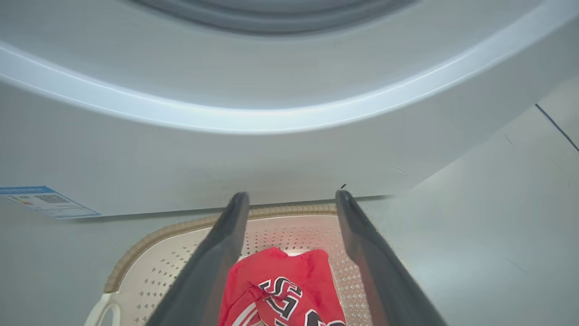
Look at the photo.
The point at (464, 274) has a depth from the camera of 0.37 m.
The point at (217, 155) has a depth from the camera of 0.20 m.
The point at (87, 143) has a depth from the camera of 0.15 m.
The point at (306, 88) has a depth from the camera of 0.16 m.
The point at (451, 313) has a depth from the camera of 0.33 m.
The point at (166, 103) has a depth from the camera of 0.15 m.
